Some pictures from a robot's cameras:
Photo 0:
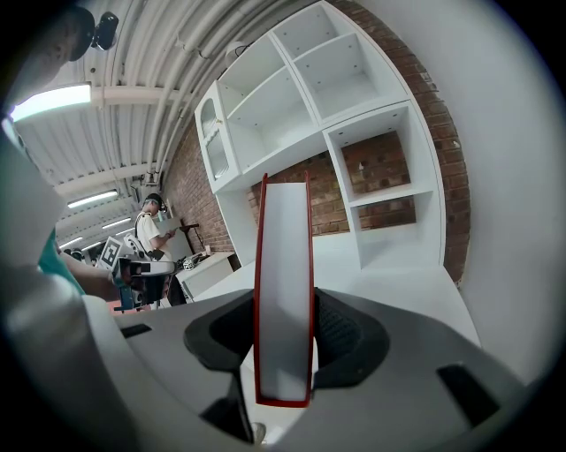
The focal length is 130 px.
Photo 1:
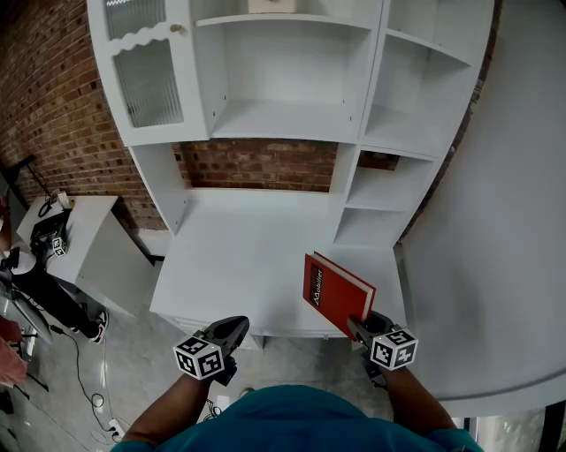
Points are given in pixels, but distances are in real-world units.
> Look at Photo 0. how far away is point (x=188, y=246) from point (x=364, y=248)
Approximately 2816 mm.
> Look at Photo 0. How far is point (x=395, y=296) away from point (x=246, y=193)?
Approximately 1097 mm.
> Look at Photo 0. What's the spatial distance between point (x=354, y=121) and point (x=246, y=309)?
Approximately 482 mm.
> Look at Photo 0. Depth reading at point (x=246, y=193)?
Approximately 1053 mm.
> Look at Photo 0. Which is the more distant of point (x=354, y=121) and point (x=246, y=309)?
Point (x=354, y=121).
